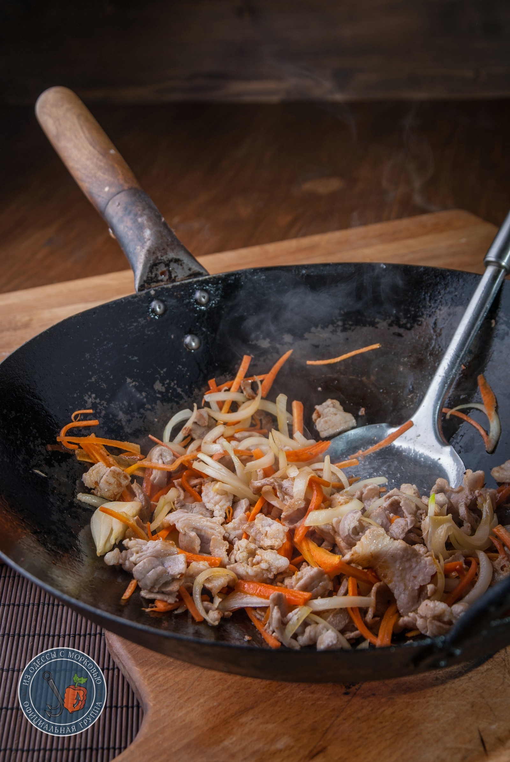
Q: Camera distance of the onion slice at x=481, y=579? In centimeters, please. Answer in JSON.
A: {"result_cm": 55.5}
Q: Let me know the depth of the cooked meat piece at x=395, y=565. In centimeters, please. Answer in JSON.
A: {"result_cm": 54.7}
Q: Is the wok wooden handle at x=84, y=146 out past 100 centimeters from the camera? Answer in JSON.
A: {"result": false}
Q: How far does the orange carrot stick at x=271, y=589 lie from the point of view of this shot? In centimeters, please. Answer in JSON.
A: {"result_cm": 55.5}
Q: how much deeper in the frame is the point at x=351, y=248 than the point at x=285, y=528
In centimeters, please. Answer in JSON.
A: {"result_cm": 31.4}
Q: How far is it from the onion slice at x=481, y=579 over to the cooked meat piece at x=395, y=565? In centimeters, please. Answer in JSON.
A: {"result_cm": 5.5}
